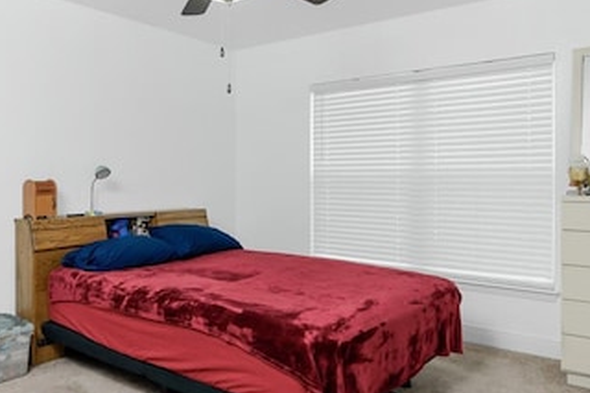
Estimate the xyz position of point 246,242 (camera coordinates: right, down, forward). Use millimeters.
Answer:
(-520, 472, 5272)

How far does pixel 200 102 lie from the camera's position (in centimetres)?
488

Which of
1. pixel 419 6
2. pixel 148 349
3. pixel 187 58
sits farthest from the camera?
pixel 187 58

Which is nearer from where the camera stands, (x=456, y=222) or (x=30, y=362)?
(x=30, y=362)

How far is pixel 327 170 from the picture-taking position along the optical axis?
4735 mm

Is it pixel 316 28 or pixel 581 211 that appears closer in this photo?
pixel 581 211

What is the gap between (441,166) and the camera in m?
4.17

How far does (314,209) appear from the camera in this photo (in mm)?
4806

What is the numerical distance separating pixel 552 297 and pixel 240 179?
2.90 m

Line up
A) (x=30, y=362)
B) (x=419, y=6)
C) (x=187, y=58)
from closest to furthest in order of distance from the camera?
(x=30, y=362) → (x=419, y=6) → (x=187, y=58)

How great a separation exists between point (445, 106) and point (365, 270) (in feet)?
5.15

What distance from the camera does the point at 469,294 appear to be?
4.07 m

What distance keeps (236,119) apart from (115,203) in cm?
170

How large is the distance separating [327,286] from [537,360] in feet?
5.78

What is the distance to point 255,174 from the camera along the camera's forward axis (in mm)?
5172

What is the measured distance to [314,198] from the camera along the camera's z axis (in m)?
4.81

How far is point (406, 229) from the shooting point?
14.3 feet

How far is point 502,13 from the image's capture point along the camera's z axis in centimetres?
386

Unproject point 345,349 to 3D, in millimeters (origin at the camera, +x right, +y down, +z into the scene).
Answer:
(194, 620, 2136)

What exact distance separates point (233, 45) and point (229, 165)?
118cm

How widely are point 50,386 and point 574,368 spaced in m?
3.07

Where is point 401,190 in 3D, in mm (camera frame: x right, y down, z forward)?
(844, -44, 4369)

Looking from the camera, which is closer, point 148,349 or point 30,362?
point 148,349
